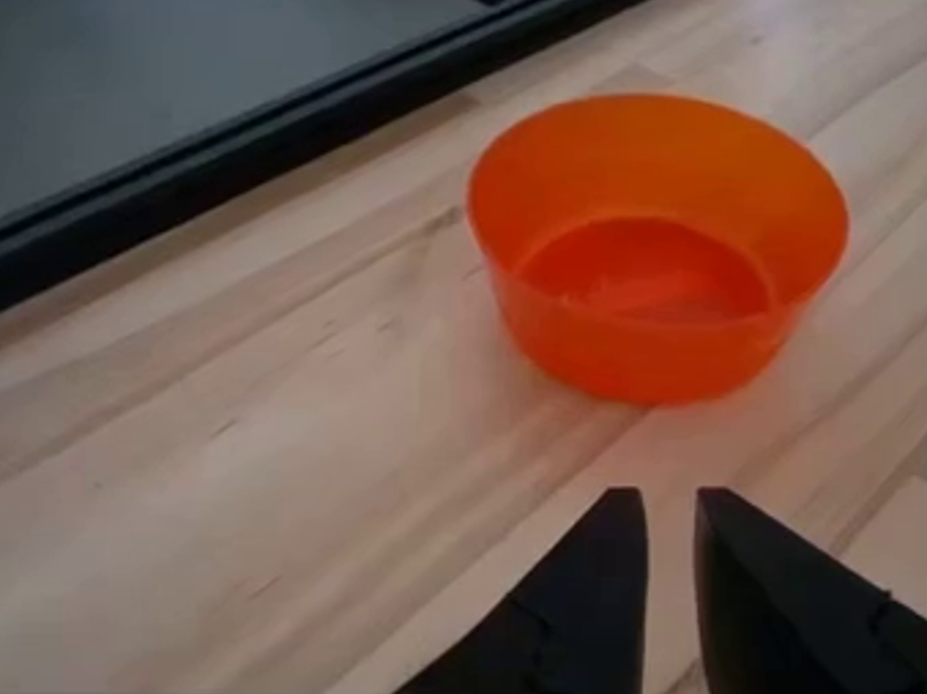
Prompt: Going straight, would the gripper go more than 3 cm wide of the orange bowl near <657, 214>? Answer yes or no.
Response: No

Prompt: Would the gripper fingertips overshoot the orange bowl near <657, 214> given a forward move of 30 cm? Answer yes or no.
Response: Yes

